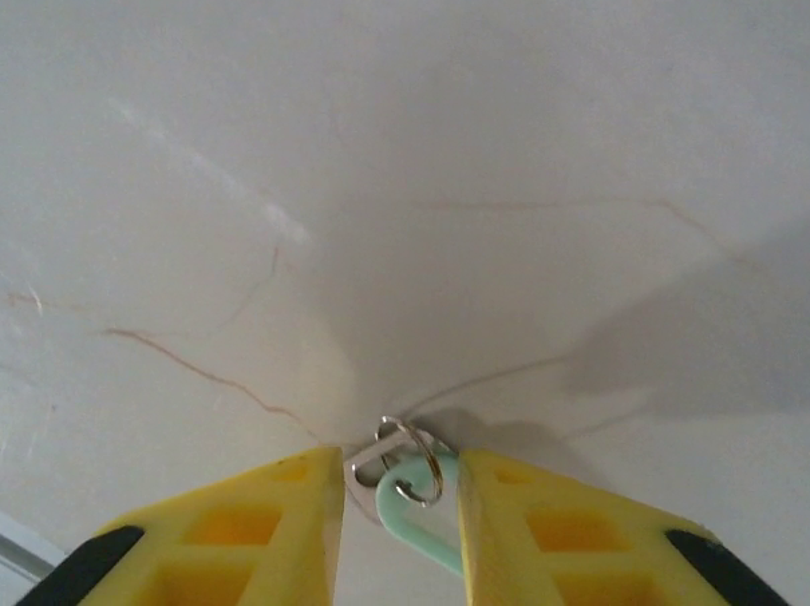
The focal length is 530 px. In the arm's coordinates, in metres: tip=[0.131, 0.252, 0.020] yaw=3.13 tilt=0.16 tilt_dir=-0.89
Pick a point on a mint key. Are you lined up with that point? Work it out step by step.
Mint key: pixel (407, 525)
Spot straight below the gripper: (405, 440)
Error right in the picture ~ 0.000 m
Error up in the picture ~ -0.021 m
Picture right, in the arm's axes = (cos(yaw), sin(yaw)) = (cos(3.13), sin(3.13)) = (-1.000, 0.012)
Picture up, in the arm's axes = (-sin(yaw), cos(yaw)) = (-0.012, -1.000)
Move = error right * picture right + error up * picture up = 0.000 * (-1.000, 0.012) + (-0.021) * (-0.012, -1.000) = (0.000, 0.021) m
New position = tip + move = (0.131, 0.252) + (0.000, 0.021) = (0.131, 0.273) m
Length of the move = sqrt(0.000**2 + 0.021**2) = 0.021 m
Lined up (within 0.02 m)? 0.021 >= 0.02, so no
